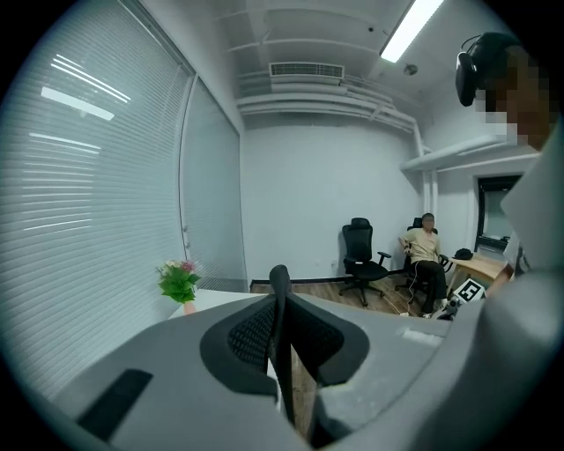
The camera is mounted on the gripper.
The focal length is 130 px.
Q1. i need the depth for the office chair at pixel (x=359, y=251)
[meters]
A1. 1.914 m

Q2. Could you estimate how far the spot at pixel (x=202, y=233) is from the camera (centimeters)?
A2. 93.9 cm

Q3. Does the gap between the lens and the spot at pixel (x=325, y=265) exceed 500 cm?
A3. no

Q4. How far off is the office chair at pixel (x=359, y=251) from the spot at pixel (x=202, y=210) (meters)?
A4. 2.136 m

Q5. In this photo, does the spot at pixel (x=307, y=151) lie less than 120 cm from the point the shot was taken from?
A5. no

